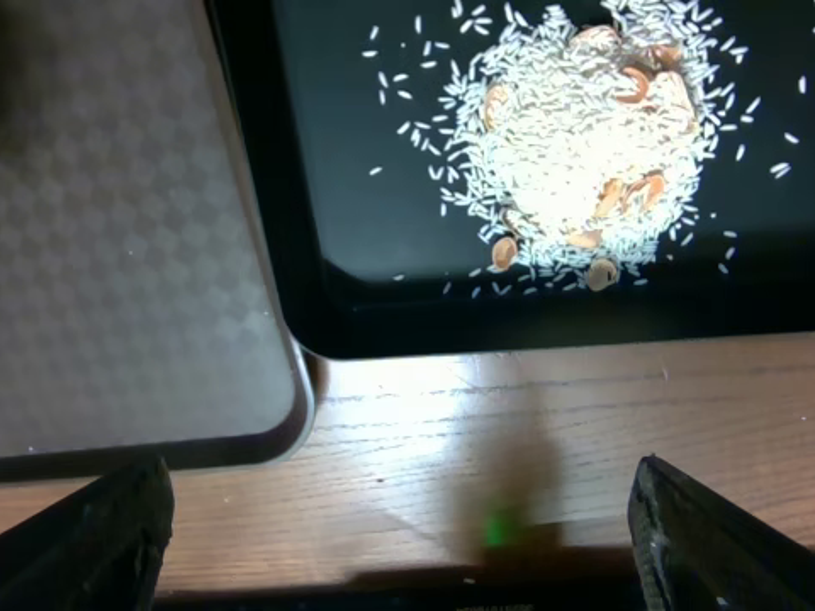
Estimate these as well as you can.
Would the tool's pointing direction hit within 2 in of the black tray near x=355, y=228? Yes.
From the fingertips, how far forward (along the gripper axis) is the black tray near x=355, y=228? About 185 mm.
